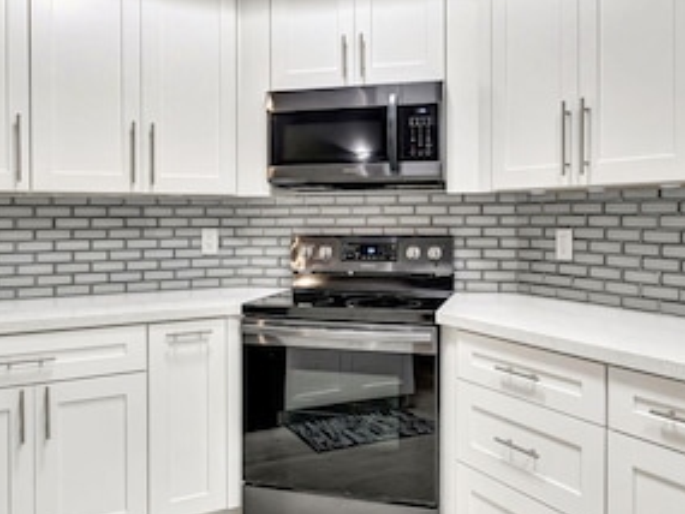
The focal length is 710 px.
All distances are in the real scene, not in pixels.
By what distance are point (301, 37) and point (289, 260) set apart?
99 centimetres

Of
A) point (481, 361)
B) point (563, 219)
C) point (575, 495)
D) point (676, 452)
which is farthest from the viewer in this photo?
point (563, 219)

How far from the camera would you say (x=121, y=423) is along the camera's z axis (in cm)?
249

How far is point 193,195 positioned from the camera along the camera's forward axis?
2920mm

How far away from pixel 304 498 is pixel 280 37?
1.81 m

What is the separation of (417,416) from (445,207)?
3.24 feet

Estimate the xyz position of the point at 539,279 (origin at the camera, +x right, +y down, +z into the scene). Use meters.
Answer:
(0.80, 0.09, 2.90)

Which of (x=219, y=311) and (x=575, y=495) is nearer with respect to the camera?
(x=575, y=495)

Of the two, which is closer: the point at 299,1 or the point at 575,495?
the point at 575,495

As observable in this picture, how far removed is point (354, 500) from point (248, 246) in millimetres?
1254

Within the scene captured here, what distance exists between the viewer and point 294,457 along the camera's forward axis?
8.66 feet

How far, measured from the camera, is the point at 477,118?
2.69m

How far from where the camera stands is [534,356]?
6.86 ft

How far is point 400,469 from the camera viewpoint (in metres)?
2.52

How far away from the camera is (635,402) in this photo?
1772 millimetres

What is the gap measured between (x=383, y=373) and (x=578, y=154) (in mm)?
988

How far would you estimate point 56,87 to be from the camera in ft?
8.36

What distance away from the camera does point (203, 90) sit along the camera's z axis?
285cm

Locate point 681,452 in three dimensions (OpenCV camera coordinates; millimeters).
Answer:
(779, 448, 1657)

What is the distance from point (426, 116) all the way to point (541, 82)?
0.46 meters

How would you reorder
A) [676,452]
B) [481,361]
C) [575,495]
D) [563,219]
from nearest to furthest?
1. [676,452]
2. [575,495]
3. [481,361]
4. [563,219]

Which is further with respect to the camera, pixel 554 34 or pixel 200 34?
pixel 200 34

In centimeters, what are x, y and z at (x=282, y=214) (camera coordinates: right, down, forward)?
(-28, -20, 325)
